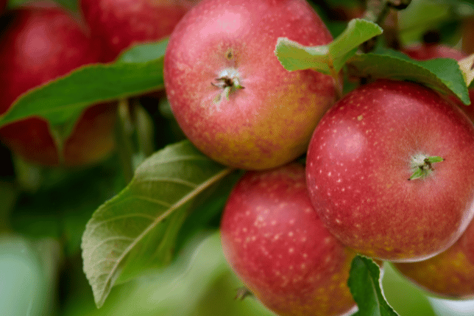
Judge whether the red and green apple located at [395, 171] lies more than 0.7 m away from the camera. Reply YES or NO.
=> NO
Camera-to-green leaf located at [145, 217] range? Answer in a sentence.
=> The depth is 0.351 m.
Give me the range from the camera to the surface at [37, 35]. Tell me briefly.
=> Close to 0.422 m.
Nearer to camera: the surface at [143, 31], or the surface at [27, 295]? Tell me briefly.
=> Going with the surface at [143, 31].
please estimate depth for the surface at [305, 282]
Tell me briefly.
=> Somewhere near 0.339 m.
